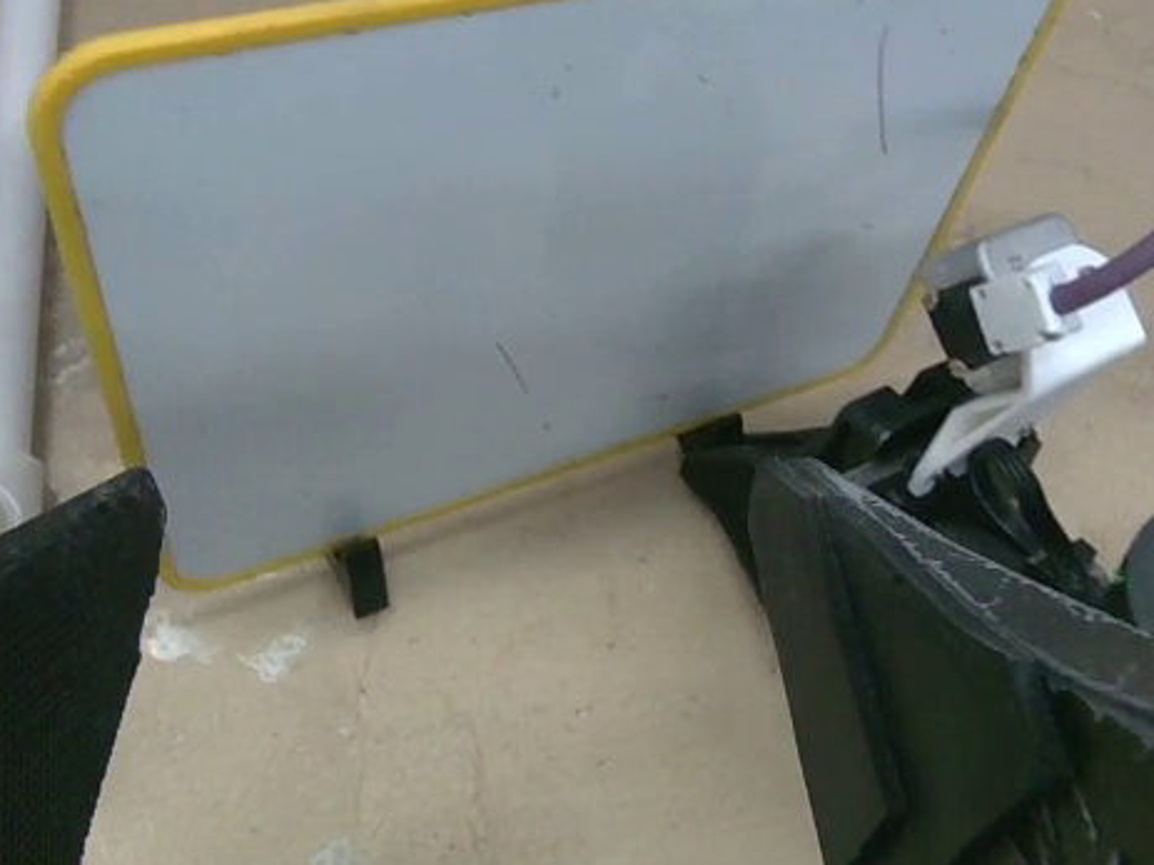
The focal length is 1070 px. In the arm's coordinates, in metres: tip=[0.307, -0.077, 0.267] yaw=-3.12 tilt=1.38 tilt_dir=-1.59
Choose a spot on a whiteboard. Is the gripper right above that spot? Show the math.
Whiteboard: at (489, 220)
Where the gripper would land: (351, 745)
Gap right in the picture ≈ 0.017 m
Gap up in the picture ≈ 0.110 m
Picture right, in the arm's axes = (cos(yaw), sin(yaw)) = (cos(-3.12), sin(-3.12)) = (-1.000, -0.022)
Picture up, in the arm's axes = (-sin(yaw), cos(yaw)) = (0.022, -1.000)
Move = gap right * picture right + gap up * picture up = 0.017 * (-1.000, -0.022) + 0.110 * (0.022, -1.000) = (-0.015, -0.110) m
Target = tip + move = (0.307, -0.077) + (-0.015, -0.110) = (0.292, -0.187) m
Length of the move = sqrt((-0.015)^2 + (-0.110)^2) = 0.111 m
Lined up (within 0.02 m)? 0.111 >= 0.02, so no
